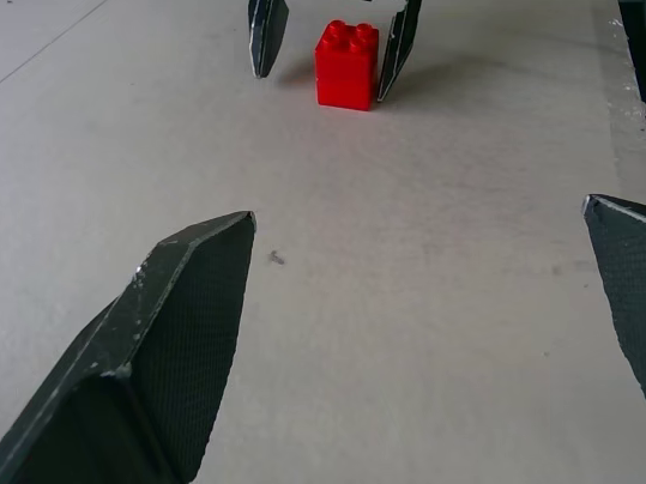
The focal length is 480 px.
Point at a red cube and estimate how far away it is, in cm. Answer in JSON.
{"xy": [346, 49], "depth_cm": 25.5}
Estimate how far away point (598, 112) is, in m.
0.280
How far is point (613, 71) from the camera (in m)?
0.310
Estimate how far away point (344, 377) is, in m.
0.169
